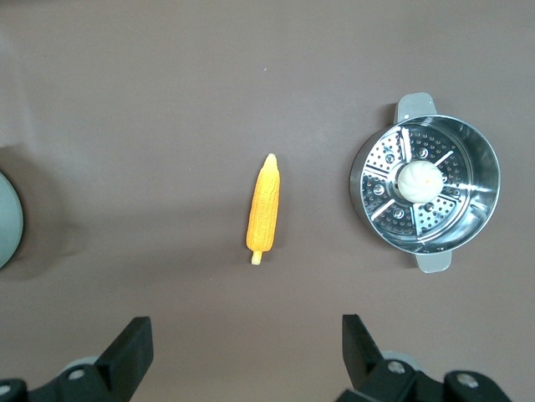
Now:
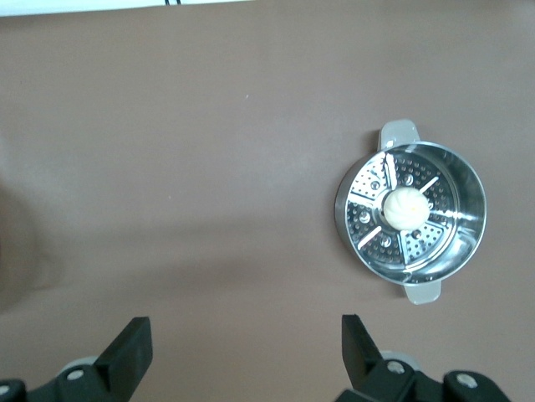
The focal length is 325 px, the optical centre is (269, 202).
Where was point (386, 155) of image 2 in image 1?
[402, 128]
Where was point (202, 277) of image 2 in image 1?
[221, 246]
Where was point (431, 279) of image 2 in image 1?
[442, 249]
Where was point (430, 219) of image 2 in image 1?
[443, 193]
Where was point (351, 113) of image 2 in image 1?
[368, 86]
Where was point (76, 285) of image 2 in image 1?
[102, 252]
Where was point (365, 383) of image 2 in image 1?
on the gripper
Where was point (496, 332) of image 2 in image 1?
[504, 301]
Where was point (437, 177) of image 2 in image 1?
[452, 151]
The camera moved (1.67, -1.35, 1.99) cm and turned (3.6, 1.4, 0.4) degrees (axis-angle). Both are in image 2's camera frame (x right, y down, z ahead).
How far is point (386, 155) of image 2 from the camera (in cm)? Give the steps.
Match in image 1: (402, 128)
Lens distortion: small
With the camera's turn undone = (402, 128) rotated by (-3.6, -1.4, -0.4) degrees = (391, 149)
Disparity in y = 149 − 155 = -6 px, too small to triangulate
Estimated depth ≈ 57.4 cm
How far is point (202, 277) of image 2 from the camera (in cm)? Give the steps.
Match in image 1: (221, 246)
Lens distortion: small
With the camera's turn undone = (221, 246) rotated by (-3.6, -1.4, -0.4) degrees = (213, 268)
Disparity in x = 213 − 202 = 11 px
Pixels from centre = 213 − 269 = -56 px
Depth = (focal length × move right − pixels from centre × move ahead) / disparity = (325 × 1.67 − (-56) × 1.99) / 11 = (542.75 − (-111.44)) / 11 = 654.19 / 11 = 59.5 cm
